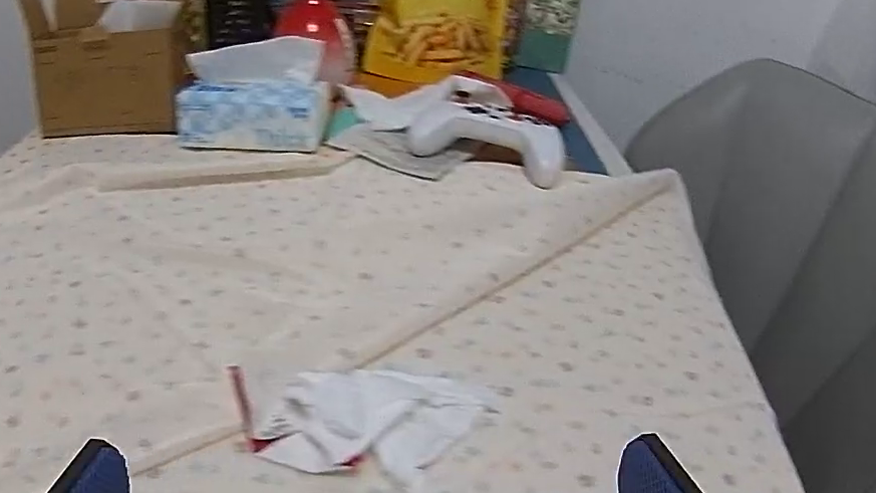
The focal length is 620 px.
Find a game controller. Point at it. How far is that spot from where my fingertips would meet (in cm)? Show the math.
Where the fingertips would meet: at (368, 432), depth: about 13.1 cm
Game controller: at (446, 124), depth: about 59.3 cm
Forward = object depth - fingertip depth = 59.3 - 13.1 = 46.2 cm
Right of the fingertips: about 7.5 cm
Down from the fingertips: about -17.9 cm
Straight-line distance = sqrt(forward^2 + right^2 + down^2) = sqrt(46.2^2 + 7.5^2 + (-17.9)^2) = 50.1 cm
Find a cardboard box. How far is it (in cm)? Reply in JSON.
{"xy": [99, 82], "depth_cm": 57.9}
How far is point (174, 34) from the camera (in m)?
0.575
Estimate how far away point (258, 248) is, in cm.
42.9
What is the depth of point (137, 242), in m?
0.440
